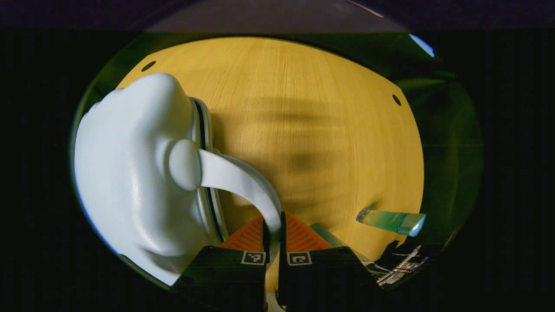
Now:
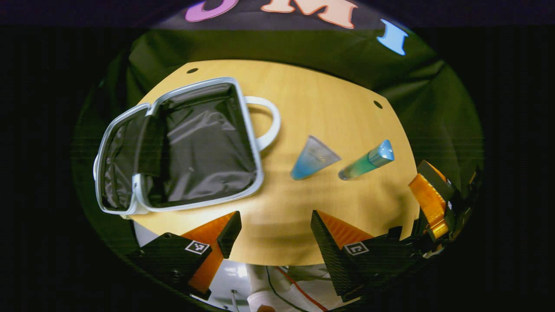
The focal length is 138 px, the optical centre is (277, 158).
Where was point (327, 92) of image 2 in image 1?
[346, 86]
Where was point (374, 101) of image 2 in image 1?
[393, 95]
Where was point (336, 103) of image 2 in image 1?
[358, 104]
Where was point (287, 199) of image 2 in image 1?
hidden
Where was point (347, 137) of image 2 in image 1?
[372, 159]
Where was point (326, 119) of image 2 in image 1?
[350, 135]
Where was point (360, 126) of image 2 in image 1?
[384, 137]
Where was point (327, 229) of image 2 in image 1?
on the gripper
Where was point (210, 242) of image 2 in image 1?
on the gripper
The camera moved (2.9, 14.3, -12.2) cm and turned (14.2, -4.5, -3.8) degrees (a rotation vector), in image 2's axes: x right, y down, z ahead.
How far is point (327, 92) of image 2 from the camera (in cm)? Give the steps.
In image 1: (346, 86)
Lens distortion: too large to triangulate
Estimated depth ≈ 42.1 cm
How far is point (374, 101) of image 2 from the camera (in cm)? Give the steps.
In image 1: (393, 95)
Lens distortion: too large to triangulate
Estimated depth ≈ 47.2 cm
